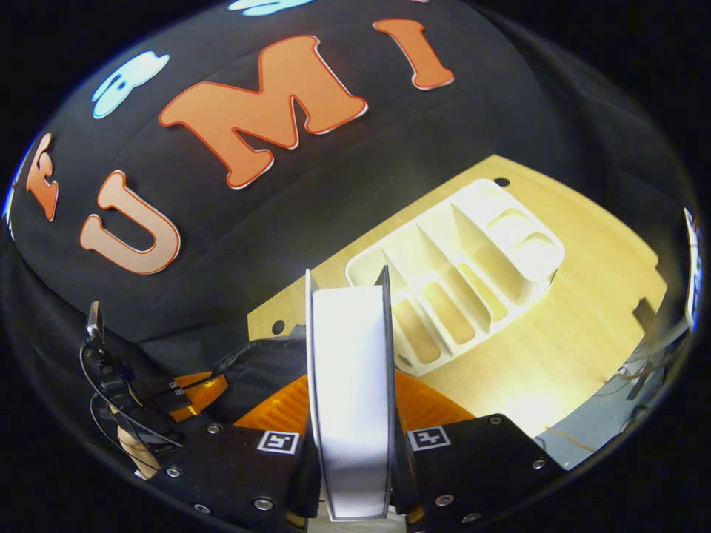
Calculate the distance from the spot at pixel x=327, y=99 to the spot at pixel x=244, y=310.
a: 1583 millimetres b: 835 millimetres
b: 835 millimetres
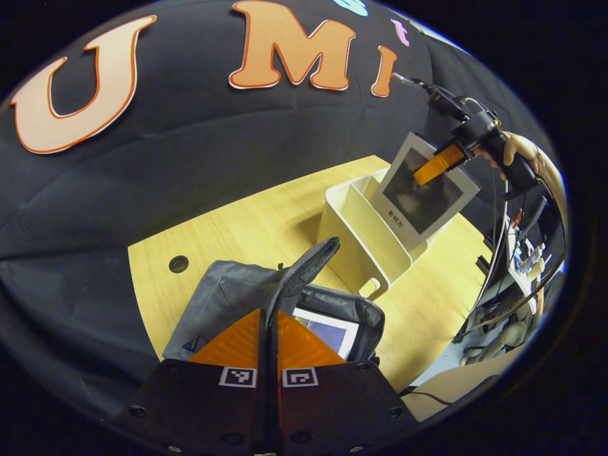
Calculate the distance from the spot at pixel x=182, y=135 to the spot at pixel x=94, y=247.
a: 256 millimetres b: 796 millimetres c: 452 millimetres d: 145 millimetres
c: 452 millimetres
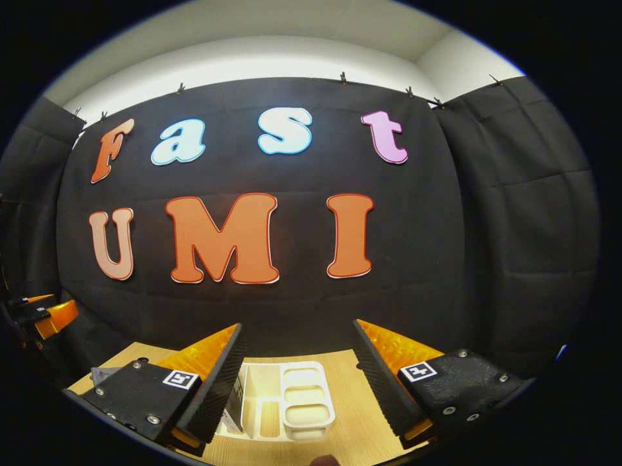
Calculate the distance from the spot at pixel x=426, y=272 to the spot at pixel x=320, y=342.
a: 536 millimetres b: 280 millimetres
a: 536 millimetres
